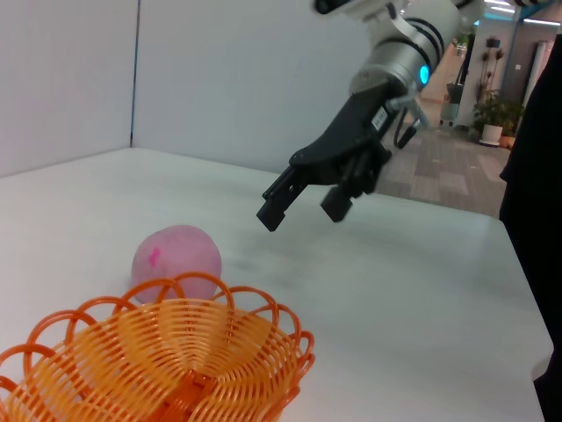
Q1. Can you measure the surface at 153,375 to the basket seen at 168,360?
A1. 0.012 m

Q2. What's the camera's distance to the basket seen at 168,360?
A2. 0.272 m

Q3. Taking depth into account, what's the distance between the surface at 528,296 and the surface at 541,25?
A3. 3.664 m

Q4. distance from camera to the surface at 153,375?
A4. 0.262 m

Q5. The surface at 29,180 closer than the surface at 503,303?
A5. No

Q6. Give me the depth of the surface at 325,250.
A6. 0.498 m

